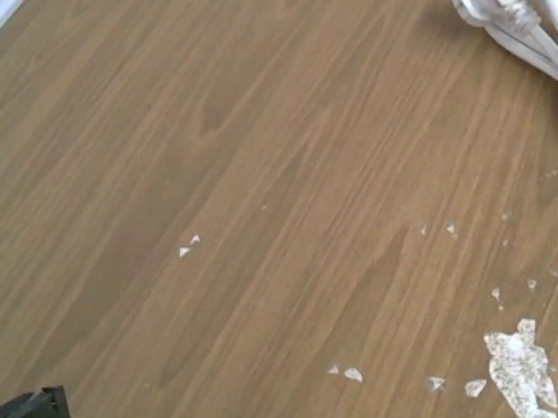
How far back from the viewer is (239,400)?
30.7 cm

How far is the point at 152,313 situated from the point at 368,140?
157mm

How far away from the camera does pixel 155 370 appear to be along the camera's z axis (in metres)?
0.328

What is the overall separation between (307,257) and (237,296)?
4.3cm

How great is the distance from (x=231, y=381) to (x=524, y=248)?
0.536 feet

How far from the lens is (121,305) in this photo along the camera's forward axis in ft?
1.158

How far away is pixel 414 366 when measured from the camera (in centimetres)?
28.8

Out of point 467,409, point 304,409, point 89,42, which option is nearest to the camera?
point 467,409

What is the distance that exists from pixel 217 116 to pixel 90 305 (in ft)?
0.456

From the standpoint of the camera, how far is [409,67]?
1.220 feet

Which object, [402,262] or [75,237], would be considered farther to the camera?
[75,237]

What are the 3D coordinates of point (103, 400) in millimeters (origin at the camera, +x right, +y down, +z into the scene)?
(-91, 101, 329)

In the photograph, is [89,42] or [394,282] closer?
[394,282]

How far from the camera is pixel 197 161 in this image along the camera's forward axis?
1.267ft

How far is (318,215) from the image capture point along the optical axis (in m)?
0.342

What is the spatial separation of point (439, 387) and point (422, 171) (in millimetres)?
120

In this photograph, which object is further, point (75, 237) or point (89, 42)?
point (89, 42)

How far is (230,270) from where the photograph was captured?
343 mm

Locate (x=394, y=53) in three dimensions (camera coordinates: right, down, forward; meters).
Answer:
(0.074, -0.099, 0.381)

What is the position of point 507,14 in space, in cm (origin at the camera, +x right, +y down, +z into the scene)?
(12.5, -10.7, 32.1)

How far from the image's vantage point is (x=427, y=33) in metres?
0.381

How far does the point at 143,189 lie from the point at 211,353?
11.9cm

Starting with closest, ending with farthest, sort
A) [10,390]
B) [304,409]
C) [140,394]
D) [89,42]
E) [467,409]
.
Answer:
[467,409]
[304,409]
[140,394]
[10,390]
[89,42]
